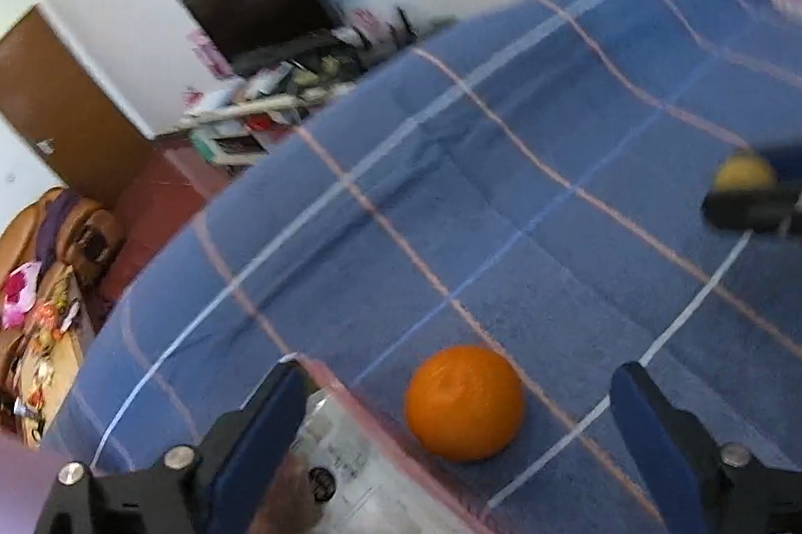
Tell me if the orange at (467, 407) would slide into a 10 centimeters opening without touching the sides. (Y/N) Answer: Y
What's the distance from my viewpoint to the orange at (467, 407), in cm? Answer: 14.8
